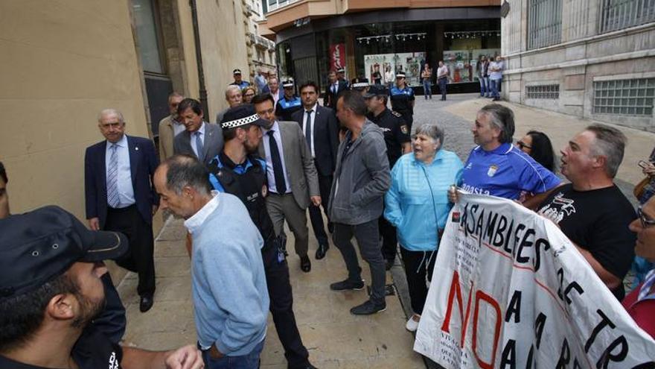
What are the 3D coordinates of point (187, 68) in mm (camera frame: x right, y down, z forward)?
(-2936, -2427, 8258)

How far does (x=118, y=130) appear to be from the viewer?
3.83 m

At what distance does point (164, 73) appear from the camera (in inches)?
313

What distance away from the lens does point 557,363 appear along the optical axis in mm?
1858

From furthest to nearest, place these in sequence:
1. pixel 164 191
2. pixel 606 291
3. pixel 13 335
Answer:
pixel 164 191 > pixel 606 291 > pixel 13 335

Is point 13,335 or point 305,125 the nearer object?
point 13,335

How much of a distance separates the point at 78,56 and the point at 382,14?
23.1 m

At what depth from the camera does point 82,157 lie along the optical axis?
4.27m

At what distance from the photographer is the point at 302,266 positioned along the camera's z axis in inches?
186

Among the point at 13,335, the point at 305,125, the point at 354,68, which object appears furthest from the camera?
the point at 354,68

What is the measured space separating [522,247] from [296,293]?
8.73ft

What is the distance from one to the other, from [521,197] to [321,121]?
2.85 meters

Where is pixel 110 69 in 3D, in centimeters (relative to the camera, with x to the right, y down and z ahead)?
(-272, -144, 493)

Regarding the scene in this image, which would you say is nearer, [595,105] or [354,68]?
[595,105]

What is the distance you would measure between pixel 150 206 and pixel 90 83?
5.33ft

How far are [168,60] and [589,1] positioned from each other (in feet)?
35.3

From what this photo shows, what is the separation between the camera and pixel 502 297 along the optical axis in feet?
7.49

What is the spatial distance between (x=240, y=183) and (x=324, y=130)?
8.69 feet

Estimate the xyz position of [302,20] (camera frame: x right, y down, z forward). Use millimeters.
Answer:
(-1654, -10859, 26031)

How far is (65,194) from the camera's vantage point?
13.0 feet

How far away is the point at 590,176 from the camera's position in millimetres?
2262

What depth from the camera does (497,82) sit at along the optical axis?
16.2 metres

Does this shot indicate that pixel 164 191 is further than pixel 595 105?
No
